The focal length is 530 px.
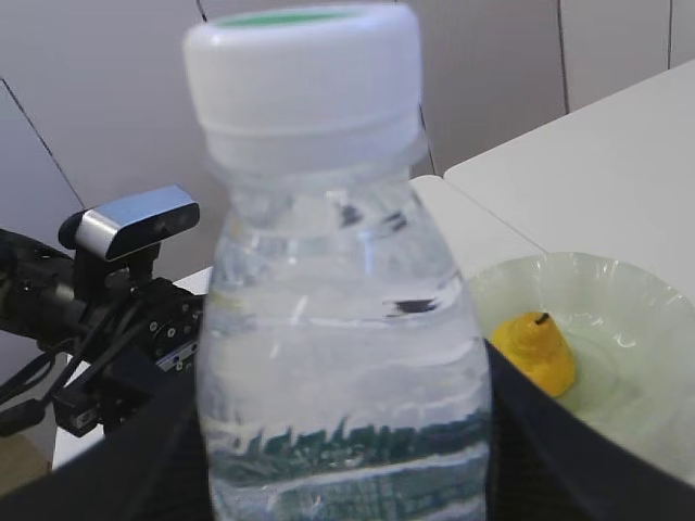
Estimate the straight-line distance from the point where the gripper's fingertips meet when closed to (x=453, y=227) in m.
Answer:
0.658

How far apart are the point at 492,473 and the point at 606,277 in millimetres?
500

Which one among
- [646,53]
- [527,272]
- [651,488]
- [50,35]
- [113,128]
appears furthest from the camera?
[646,53]

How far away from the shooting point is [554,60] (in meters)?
1.521

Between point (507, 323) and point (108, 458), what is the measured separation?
454 mm

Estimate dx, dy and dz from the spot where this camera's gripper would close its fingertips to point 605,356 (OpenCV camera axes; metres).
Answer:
(0.242, 0.085, 0.384)

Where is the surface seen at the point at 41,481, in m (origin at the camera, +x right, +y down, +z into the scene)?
(-0.039, 0.031, 0.068)

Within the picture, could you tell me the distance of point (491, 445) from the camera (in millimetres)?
88

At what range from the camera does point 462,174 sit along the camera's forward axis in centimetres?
88.1

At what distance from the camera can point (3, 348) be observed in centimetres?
120.5

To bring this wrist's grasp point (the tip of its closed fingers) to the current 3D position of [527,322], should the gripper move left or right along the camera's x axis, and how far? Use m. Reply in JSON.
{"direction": "right", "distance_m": 0.151}

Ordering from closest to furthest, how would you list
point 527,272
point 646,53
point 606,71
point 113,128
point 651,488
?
1. point 651,488
2. point 527,272
3. point 113,128
4. point 646,53
5. point 606,71

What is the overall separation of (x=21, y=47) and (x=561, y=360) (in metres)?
1.067

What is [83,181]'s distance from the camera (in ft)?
3.755

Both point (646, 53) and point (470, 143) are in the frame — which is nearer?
point (646, 53)

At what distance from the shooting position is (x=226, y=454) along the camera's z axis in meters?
0.083

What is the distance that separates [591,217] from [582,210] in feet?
0.070

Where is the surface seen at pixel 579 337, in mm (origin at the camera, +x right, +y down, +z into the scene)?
(228, 97, 532)

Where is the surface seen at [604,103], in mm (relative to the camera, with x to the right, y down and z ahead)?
(446, -238, 940)

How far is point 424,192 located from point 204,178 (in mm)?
585

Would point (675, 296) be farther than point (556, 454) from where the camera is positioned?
Yes

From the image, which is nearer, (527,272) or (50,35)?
(527,272)

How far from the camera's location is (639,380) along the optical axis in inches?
18.46

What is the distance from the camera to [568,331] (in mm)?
541

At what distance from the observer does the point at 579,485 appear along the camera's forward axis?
0.214 ft

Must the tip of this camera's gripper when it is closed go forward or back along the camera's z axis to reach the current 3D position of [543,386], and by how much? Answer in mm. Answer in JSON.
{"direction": "forward", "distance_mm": 338}

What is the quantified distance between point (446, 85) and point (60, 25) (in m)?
0.896
